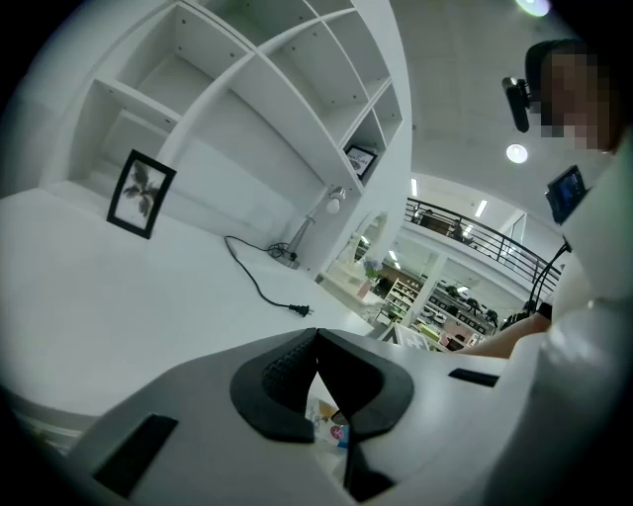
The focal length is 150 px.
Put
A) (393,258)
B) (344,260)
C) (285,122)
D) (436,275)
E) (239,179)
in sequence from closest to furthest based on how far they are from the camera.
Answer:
(285,122) → (239,179) → (344,260) → (436,275) → (393,258)

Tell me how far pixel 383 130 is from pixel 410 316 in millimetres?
3683

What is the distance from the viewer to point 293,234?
32.87 inches

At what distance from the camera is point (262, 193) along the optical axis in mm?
611

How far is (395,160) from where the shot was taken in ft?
3.979

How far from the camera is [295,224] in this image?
0.815 meters

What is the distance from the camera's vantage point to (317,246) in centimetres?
75.6

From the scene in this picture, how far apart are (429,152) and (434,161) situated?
0.975ft

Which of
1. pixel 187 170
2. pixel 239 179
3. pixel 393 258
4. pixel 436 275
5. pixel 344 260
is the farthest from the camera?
pixel 393 258

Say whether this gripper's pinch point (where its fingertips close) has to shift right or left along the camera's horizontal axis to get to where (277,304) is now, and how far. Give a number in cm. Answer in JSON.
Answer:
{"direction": "left", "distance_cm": 9.2}

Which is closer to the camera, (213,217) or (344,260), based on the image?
(213,217)

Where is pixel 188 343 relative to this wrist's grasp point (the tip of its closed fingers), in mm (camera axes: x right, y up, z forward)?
(-148, -44, 10)

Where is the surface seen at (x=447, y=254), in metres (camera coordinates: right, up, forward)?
(3.151, 0.011, 2.893)

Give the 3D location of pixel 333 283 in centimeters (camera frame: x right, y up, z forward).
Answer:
(13.6, -21.3, 110.3)

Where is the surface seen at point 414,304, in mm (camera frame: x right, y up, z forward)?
(2330, -1178, 3041)

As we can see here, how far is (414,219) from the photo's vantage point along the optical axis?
11.895ft

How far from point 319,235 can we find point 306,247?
97mm

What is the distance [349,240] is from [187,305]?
1.253 meters

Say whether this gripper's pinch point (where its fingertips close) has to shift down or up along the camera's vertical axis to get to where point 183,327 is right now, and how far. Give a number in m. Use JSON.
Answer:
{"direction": "down", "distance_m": 0.034}

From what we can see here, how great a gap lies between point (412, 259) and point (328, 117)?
4584mm

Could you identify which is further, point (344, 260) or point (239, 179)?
point (344, 260)

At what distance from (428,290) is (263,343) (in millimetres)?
3995

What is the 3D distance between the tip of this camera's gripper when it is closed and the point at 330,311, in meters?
0.373

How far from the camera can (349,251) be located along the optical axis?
131.0 cm

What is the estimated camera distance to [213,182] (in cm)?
45.3

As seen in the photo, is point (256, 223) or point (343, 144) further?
point (256, 223)

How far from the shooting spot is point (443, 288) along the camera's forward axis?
293.0 centimetres
